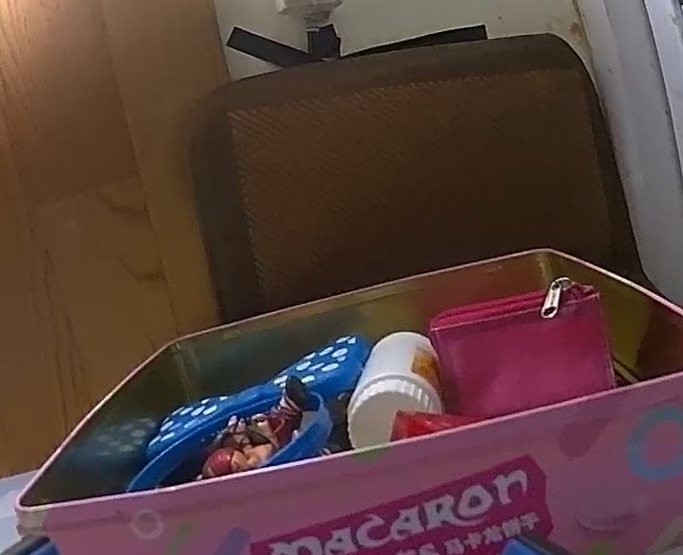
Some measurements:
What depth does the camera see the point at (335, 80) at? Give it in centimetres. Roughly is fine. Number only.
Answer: 55
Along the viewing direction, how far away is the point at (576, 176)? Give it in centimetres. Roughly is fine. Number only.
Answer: 60
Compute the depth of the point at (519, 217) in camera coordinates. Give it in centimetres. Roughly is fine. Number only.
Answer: 59
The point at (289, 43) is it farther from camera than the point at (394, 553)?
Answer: yes
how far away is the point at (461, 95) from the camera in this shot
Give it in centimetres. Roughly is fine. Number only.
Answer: 57
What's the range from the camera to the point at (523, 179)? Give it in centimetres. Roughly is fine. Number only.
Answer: 59
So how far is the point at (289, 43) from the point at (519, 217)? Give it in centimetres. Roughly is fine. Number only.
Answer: 24
